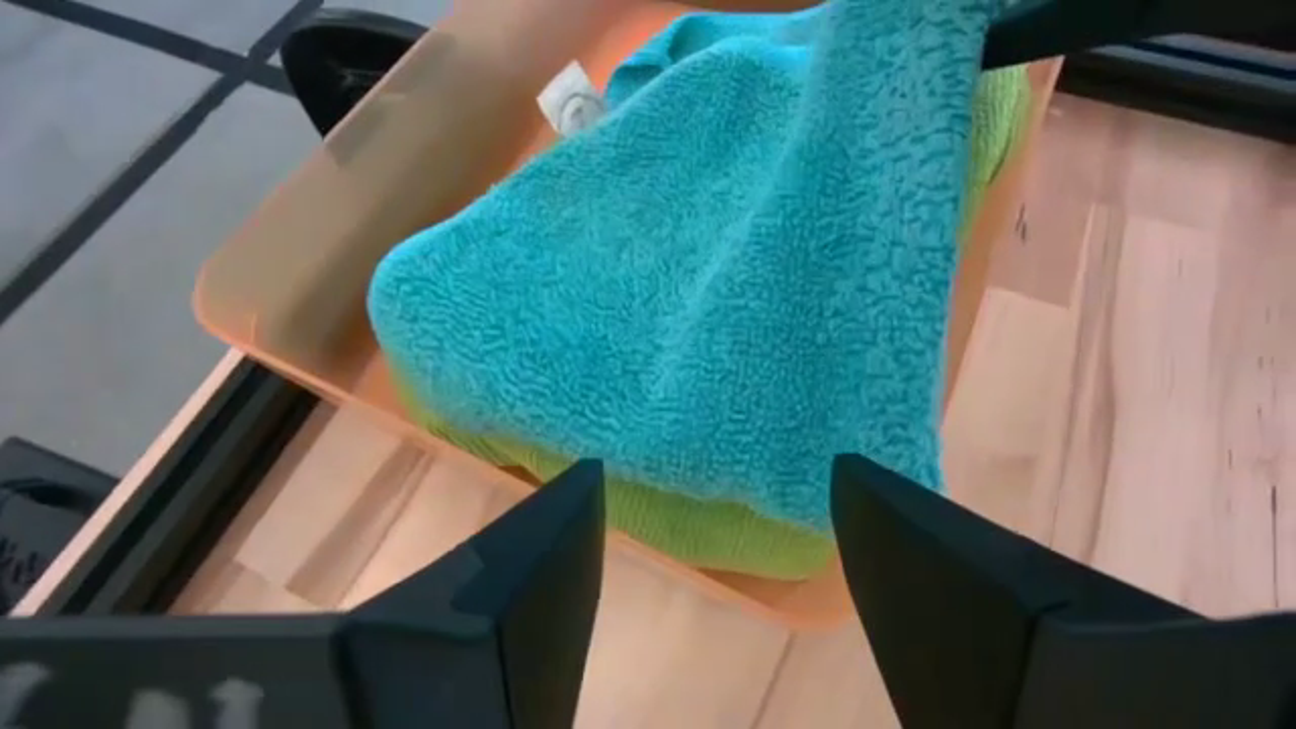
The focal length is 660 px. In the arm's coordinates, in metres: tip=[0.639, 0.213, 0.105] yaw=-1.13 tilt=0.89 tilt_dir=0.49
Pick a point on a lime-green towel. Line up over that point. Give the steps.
Lime-green towel: at (707, 531)
Where the gripper would land: (711, 564)
Gap right in the picture: about -0.001 m
Gap up in the picture: about 0.006 m
Picture right, in the arm's axes = (cos(yaw), sin(yaw)) = (cos(-1.13), sin(-1.13)) = (0.427, -0.904)
Picture up, in the arm's axes = (-sin(yaw), cos(yaw)) = (0.904, 0.427)
Move = gap right * picture right + gap up * picture up = -0.001 * (0.427, -0.904) + 0.006 * (0.904, 0.427) = (0.005, 0.003) m
Goal = tip + move = (0.639, 0.213) + (0.005, 0.003) = (0.644, 0.216) m
Distance to move = sqrt(0.005^2 + 0.003^2) = 0.006 m
Already lined up (within 0.02 m)? 0.006 < 0.02, so yes
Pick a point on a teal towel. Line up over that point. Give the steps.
Teal towel: at (689, 264)
Where the gripper would land: (711, 564)
Gap right in the picture: about -0.002 m
Gap up in the picture: about 0.063 m
Picture right, in the arm's axes = (cos(yaw), sin(yaw)) = (cos(-1.13), sin(-1.13)) = (0.427, -0.904)
Picture up, in the arm's axes = (-sin(yaw), cos(yaw)) = (0.904, 0.427)
Move = gap right * picture right + gap up * picture up = -0.002 * (0.427, -0.904) + 0.063 * (0.904, 0.427) = (0.056, 0.029) m
Goal = tip + move = (0.639, 0.213) + (0.056, 0.029) = (0.695, 0.242) m
Distance to move = sqrt(0.056^2 + 0.029^2) = 0.063 m
Already lined up (within 0.02 m)? 0.063 >= 0.02, so no
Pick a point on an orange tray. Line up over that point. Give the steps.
Orange tray: at (266, 264)
Where the gripper would land: (711, 564)
Gap right in the picture: about -0.118 m
Gap up in the picture: about 0.076 m
Picture right, in the arm's axes = (cos(yaw), sin(yaw)) = (cos(-1.13), sin(-1.13)) = (0.427, -0.904)
Picture up, in the arm's axes = (-sin(yaw), cos(yaw)) = (0.904, 0.427)
Move = gap right * picture right + gap up * picture up = -0.118 * (0.427, -0.904) + 0.076 * (0.904, 0.427) = (0.018, 0.139) m
Goal = tip + move = (0.639, 0.213) + (0.018, 0.139) = (0.657, 0.352) m
Distance to move = sqrt(0.018^2 + 0.139^2) = 0.140 m
Already lined up (within 0.02 m)? 0.140 >= 0.02, so no
